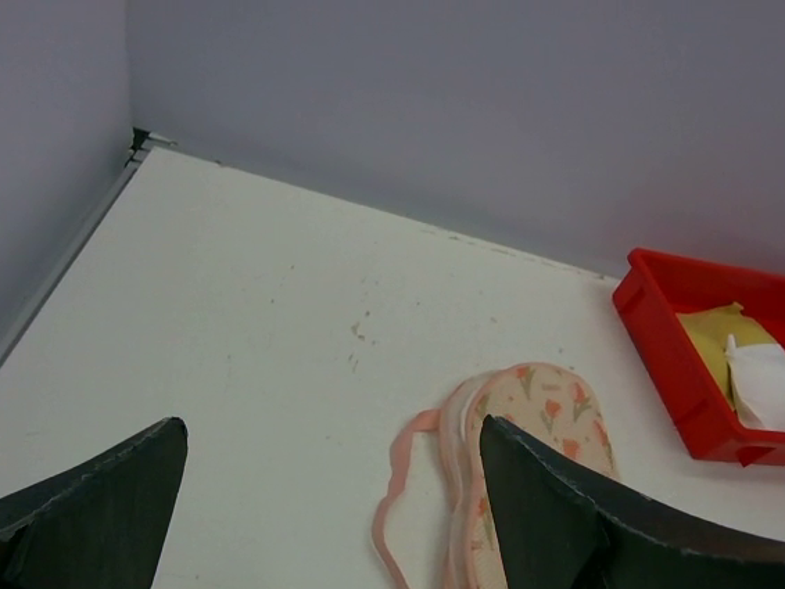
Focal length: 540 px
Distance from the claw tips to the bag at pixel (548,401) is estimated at 43.1 cm.
